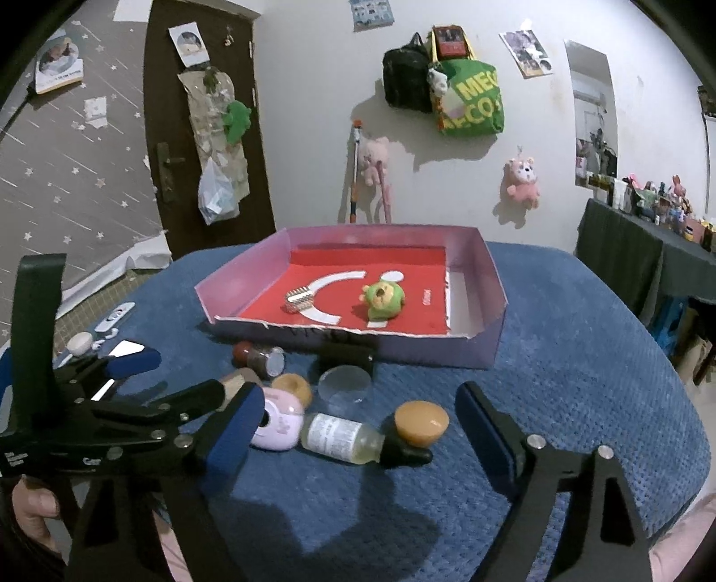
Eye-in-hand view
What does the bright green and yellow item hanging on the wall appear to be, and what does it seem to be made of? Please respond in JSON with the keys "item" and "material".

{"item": "bag", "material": "fabric"}

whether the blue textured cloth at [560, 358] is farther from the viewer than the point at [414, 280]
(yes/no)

no

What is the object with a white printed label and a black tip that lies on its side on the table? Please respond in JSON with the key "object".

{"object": "bottle"}

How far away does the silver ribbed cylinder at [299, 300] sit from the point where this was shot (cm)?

roughly 32.8 centimeters

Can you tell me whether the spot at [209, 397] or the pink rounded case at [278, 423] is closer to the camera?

the spot at [209, 397]

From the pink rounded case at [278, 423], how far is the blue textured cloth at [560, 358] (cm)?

roughly 26.2 centimeters

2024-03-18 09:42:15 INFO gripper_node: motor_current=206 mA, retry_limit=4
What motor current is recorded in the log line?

The recorded motor current is 206 mA.

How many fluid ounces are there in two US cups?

There are 16 US fluid ounces in two US cups.

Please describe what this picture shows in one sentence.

The picture shows a table with a blue covering in a room, holding an open box and a group of small items, with black gripper parts in the foreground.

